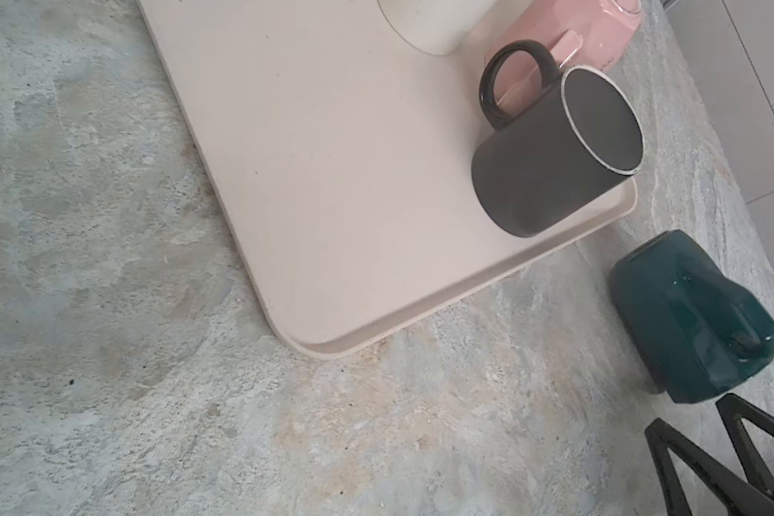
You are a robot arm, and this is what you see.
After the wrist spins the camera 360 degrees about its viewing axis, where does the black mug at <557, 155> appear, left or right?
right
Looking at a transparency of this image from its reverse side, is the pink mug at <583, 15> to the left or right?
left
